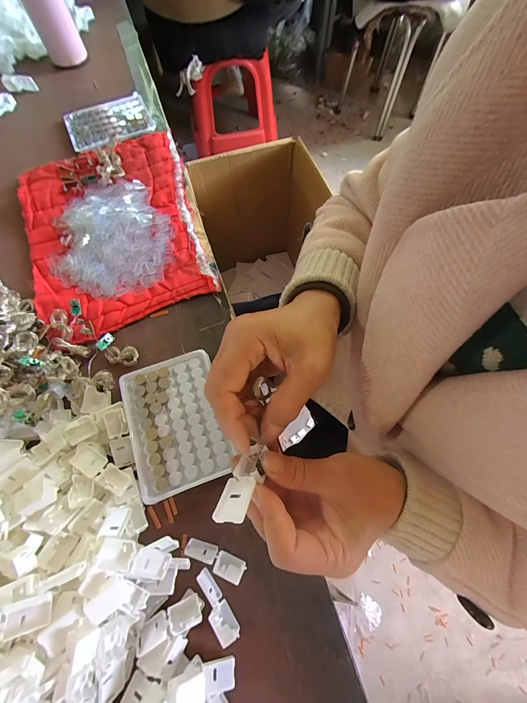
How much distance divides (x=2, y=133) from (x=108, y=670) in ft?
2.495

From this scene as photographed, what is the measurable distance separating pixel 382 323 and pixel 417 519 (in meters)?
0.142

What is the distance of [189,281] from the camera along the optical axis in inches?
14.57

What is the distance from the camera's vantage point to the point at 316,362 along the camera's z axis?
19.7 cm

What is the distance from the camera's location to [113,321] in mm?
355

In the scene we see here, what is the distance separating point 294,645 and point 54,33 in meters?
0.916

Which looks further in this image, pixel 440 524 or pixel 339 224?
pixel 339 224

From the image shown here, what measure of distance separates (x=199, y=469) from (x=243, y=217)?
898 millimetres

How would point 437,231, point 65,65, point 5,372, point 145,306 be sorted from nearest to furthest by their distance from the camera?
point 437,231
point 5,372
point 145,306
point 65,65

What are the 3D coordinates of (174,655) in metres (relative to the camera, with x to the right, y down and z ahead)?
(-0.072, 0.246, 0.239)

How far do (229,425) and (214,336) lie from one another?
0.185 meters

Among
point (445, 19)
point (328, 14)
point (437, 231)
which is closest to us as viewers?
point (437, 231)

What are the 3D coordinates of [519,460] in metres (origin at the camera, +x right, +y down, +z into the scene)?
(0.152, 0.065, 0.176)

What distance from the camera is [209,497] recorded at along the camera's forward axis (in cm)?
29.6

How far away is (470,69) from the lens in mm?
159

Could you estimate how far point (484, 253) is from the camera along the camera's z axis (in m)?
0.155

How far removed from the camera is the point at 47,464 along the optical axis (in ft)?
0.845

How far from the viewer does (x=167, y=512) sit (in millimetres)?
288

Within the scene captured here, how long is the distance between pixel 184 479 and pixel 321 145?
1.768m

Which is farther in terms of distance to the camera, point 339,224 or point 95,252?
point 95,252

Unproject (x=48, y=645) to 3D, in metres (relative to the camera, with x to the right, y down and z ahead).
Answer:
(-0.148, 0.202, 0.203)

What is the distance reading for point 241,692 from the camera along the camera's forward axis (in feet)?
0.784

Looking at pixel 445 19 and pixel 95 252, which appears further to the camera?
pixel 445 19
